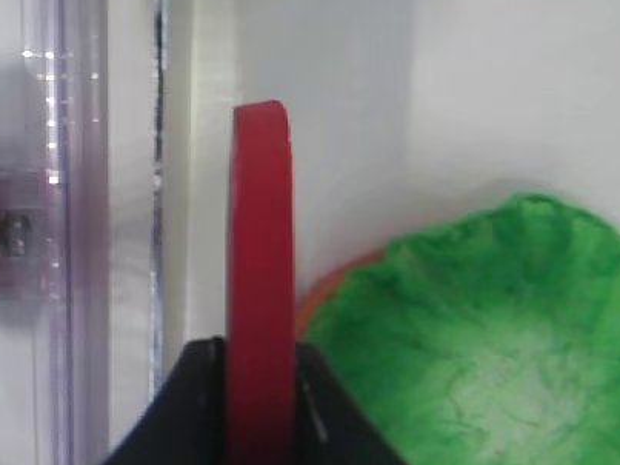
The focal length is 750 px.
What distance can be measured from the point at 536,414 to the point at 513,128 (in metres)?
0.08

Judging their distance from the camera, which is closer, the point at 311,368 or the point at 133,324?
the point at 311,368

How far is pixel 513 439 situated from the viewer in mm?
231

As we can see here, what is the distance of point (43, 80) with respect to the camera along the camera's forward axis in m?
0.20

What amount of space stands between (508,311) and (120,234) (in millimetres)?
112

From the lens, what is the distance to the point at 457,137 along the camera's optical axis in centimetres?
22.5

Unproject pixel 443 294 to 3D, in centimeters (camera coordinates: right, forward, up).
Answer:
(3.7, 21.6, -1.7)

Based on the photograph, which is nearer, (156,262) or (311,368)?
(311,368)

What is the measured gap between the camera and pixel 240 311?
93 mm

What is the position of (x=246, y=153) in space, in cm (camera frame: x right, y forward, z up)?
(-0.8, 10.1, 1.1)

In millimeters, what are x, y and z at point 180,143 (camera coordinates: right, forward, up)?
(-36, 209, 25)

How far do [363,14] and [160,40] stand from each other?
0.186ft

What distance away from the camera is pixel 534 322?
22.3 centimetres

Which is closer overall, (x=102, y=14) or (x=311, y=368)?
(x=311, y=368)

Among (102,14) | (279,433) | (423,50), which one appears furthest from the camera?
(423,50)

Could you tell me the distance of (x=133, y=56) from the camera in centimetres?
19.8

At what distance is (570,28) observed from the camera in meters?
0.22

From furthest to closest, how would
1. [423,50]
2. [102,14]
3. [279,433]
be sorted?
[423,50] → [102,14] → [279,433]

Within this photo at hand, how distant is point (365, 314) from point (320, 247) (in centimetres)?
2.6

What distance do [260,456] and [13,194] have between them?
0.462 feet

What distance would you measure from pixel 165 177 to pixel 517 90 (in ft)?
0.34

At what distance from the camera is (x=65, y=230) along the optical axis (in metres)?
0.21

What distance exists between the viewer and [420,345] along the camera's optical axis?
0.719 ft
